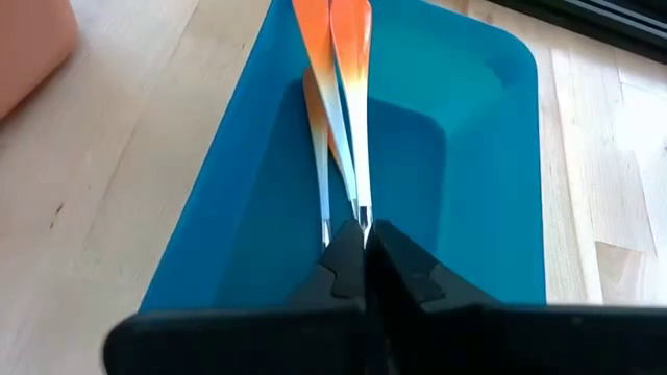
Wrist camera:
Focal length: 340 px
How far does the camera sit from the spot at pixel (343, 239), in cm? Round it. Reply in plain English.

The depth of the spot at pixel (343, 239) is 9 centimetres.

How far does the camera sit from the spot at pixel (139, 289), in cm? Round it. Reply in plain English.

The depth of the spot at pixel (139, 289) is 15 centimetres.

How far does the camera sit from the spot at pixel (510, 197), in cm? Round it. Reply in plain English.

The depth of the spot at pixel (510, 197) is 15 centimetres.

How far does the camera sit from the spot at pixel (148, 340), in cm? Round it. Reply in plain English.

The depth of the spot at pixel (148, 340) is 4 centimetres.

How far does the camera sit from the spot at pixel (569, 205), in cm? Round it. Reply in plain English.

The depth of the spot at pixel (569, 205) is 22 centimetres.

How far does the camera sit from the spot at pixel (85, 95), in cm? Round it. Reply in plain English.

The depth of the spot at pixel (85, 95) is 18 centimetres.

